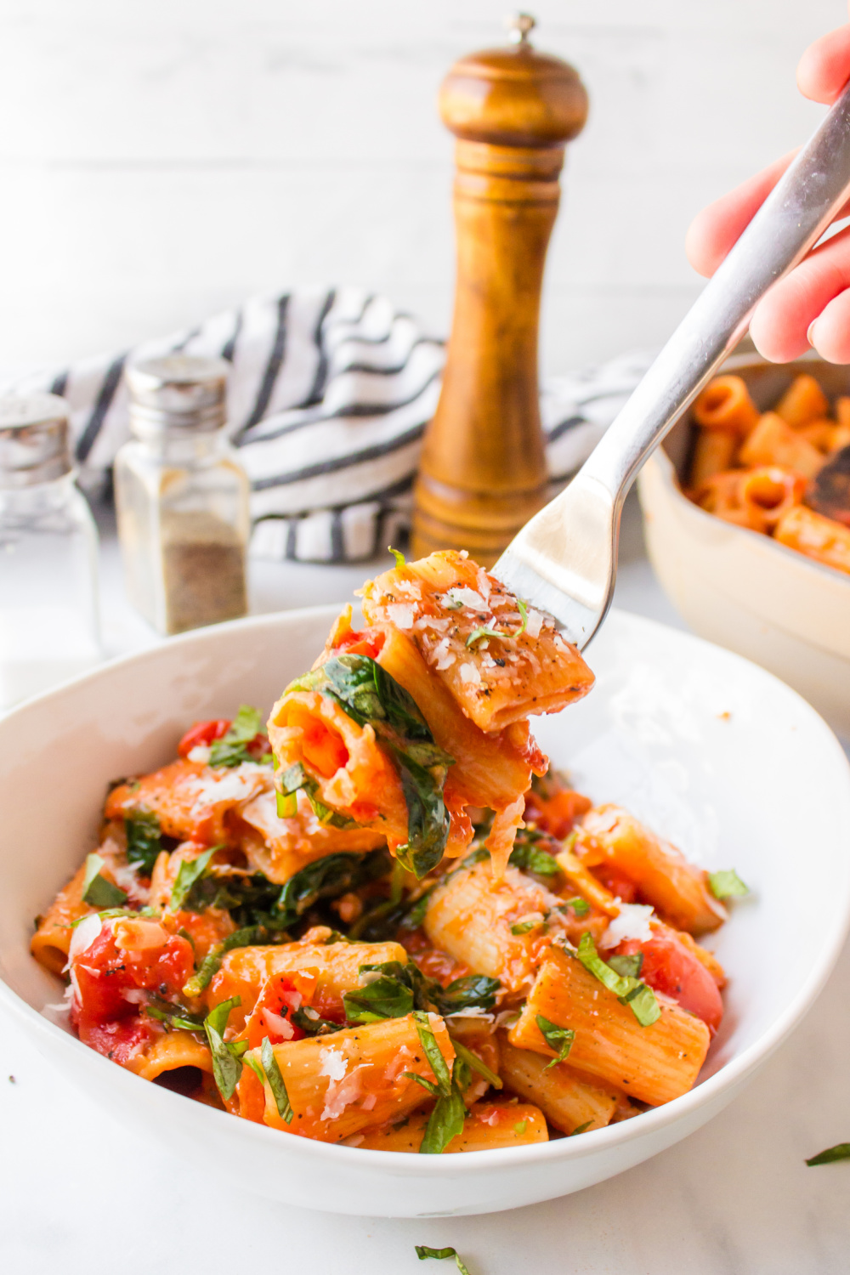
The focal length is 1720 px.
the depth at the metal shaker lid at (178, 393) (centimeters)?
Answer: Approximately 61.3 centimeters
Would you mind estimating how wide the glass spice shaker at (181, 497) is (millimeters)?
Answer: Approximately 49 millimeters
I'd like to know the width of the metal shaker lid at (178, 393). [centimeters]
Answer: Approximately 3.4 centimeters
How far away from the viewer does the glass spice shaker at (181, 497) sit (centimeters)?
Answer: Approximately 64.7 centimeters
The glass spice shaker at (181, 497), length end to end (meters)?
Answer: Approximately 0.103 meters
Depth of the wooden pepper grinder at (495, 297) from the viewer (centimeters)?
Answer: Approximately 62.5 centimeters
